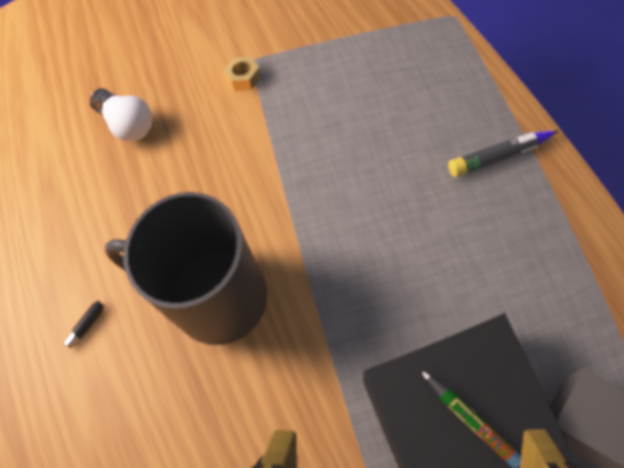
farther item, the plug located at 85,323 vs the block located at 604,422 ... The plug
farther item, the bulb located at 123,114 vs the pen located at 476,422 ... The bulb
farther item, the nut located at 243,67 vs the mug located at 192,265 ... The nut
farther item, the marker located at 497,152 vs the spot at 570,126 ... The spot at 570,126
